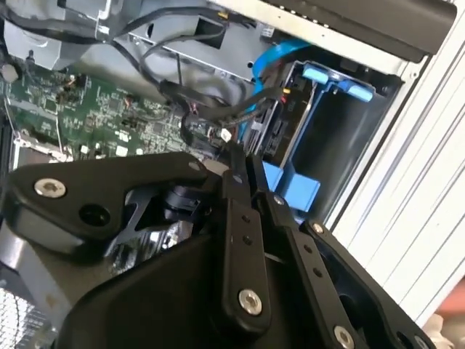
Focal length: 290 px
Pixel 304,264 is 11in above the table.
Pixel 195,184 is 10in above the table.
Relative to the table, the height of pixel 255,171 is 9in.
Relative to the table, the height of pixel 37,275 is 12in.
